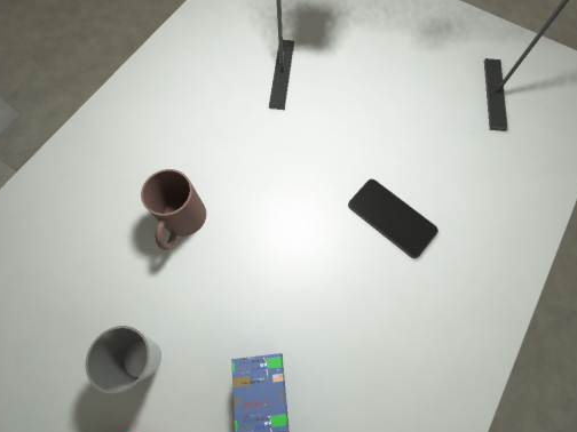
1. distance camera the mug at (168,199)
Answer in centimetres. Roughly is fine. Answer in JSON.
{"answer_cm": 66}
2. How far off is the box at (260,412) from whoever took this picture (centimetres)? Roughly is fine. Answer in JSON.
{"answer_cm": 50}
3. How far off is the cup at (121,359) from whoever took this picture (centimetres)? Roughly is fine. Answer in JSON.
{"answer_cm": 59}
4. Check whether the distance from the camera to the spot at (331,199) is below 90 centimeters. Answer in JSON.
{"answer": true}
